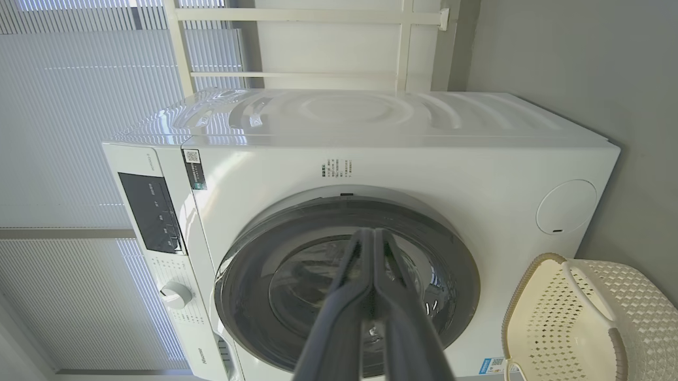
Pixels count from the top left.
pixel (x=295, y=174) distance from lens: 47.5 centimetres
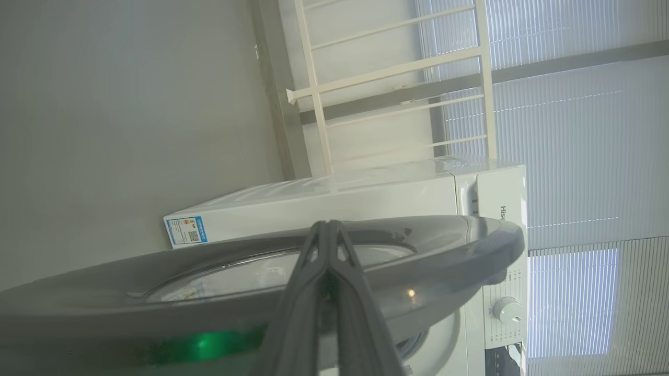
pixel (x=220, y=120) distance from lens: 82.5 centimetres
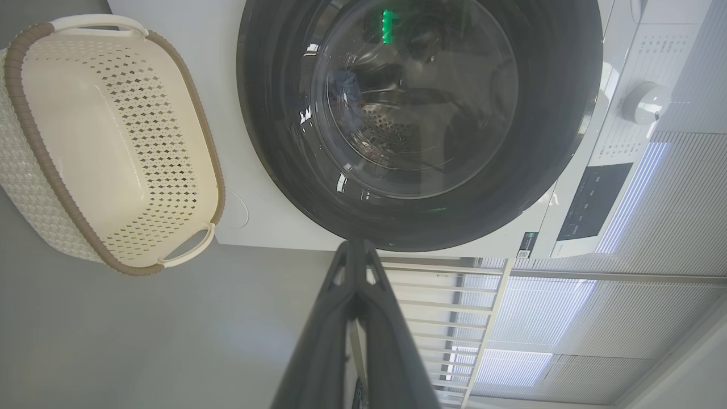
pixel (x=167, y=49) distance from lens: 35.7 centimetres
